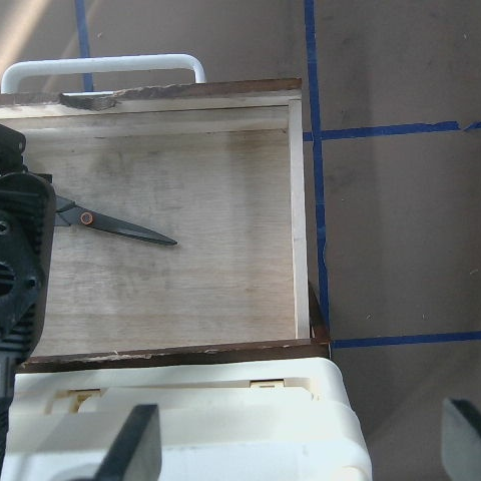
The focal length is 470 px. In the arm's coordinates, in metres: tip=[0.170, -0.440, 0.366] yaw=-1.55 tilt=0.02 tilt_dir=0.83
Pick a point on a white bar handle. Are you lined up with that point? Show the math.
White bar handle: pixel (19, 70)
Spot straight below the gripper: (285, 285)
Gap right in the picture ≈ -0.207 m
Gap up in the picture ≈ 0.179 m
Picture right, in the arm's axes = (cos(yaw), sin(yaw)) = (cos(-1.55), sin(-1.55)) = (0.021, -1.000)
Picture up, in the arm's axes = (-sin(yaw), cos(yaw)) = (1.000, 0.021)
Move = gap right · picture right + gap up · picture up = -0.207 · (0.021, -1.000) + 0.179 · (1.000, 0.021) = (0.175, 0.211) m
Goal = tip + move = (0.170, -0.440) + (0.175, 0.211) = (0.345, -0.229) m
Distance to move = √(0.175² + 0.211²) = 0.274 m
Lined up (within 0.02 m)? 0.274 ≥ 0.02, so no
